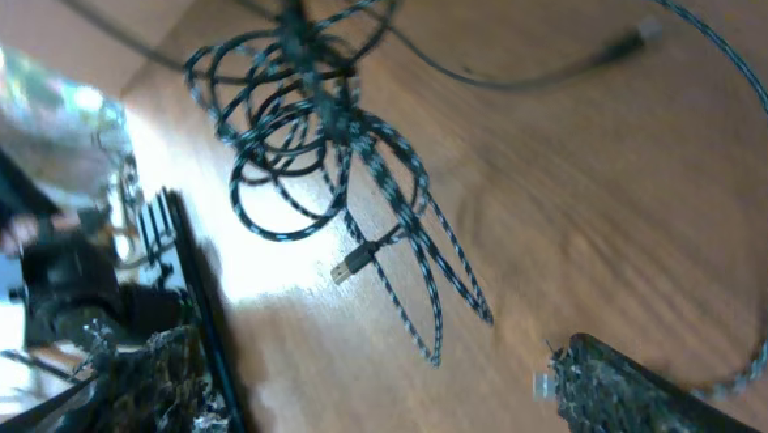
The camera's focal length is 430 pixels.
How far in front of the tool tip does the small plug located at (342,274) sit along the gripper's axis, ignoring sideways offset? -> 0.241 meters
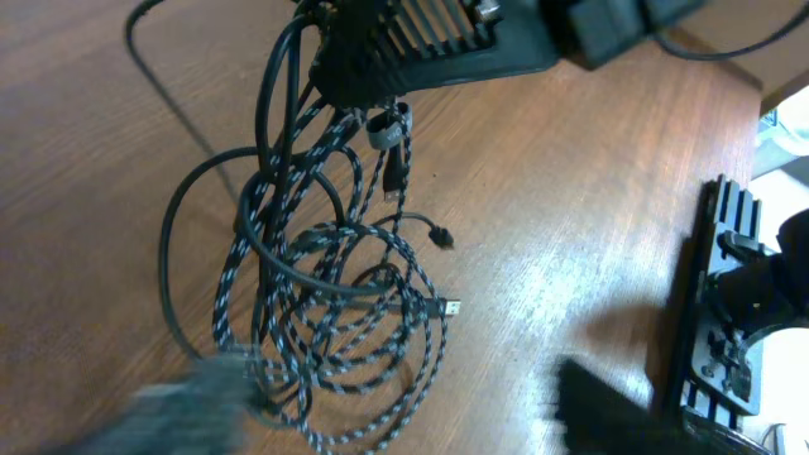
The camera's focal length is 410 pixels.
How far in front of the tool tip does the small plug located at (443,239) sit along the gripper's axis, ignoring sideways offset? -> 0.261 meters
